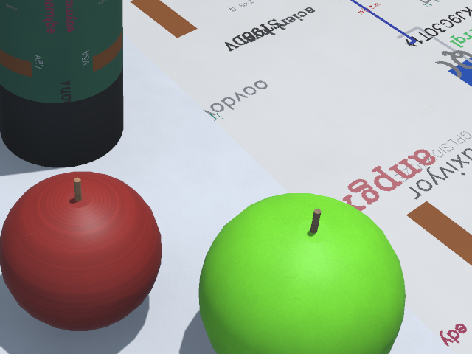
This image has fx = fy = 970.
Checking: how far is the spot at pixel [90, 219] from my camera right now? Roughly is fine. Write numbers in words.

thirty-six centimetres

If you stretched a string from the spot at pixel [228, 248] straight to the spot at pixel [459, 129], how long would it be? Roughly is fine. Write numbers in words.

twenty centimetres

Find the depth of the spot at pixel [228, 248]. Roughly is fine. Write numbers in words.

thirty-five centimetres

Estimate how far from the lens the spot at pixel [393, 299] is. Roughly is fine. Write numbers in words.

thirty-four centimetres

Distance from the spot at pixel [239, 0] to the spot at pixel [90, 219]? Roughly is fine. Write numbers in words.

twenty-five centimetres

